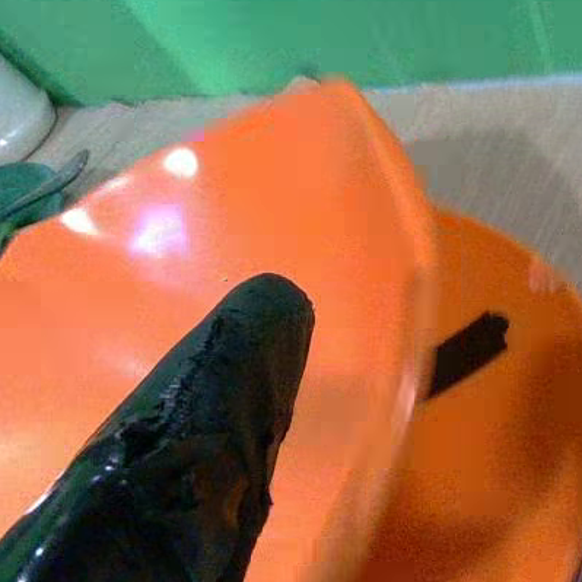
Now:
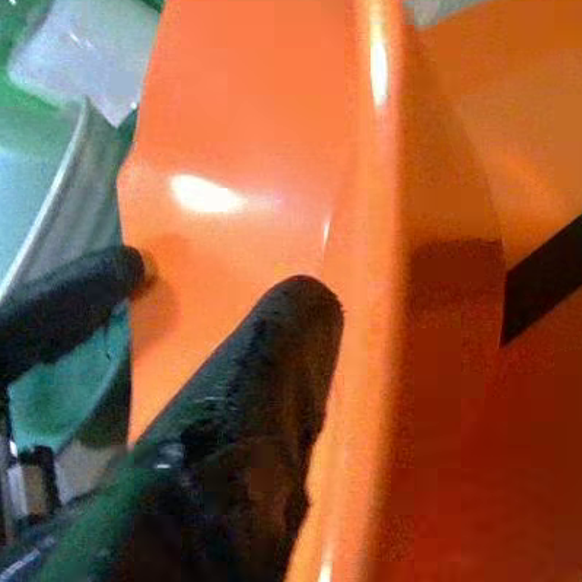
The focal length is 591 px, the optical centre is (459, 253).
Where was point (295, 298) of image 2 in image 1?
on the gripper
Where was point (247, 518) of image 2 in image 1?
on the gripper
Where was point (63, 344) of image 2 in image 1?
out of view
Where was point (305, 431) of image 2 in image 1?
on the gripper
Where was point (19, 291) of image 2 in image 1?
out of view
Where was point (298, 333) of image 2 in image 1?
on the gripper
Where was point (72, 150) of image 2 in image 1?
out of view
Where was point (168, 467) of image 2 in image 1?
on the gripper
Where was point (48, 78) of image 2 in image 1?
out of view
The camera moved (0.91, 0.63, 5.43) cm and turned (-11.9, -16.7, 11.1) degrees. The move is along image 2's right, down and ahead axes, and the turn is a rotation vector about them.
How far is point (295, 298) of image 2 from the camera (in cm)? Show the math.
In image 1: it moves with the camera, so can't triangulate
Depth ≈ 9.0 cm
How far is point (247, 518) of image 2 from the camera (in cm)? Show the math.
In image 1: it moves with the camera, so can't triangulate
Depth ≈ 6.3 cm
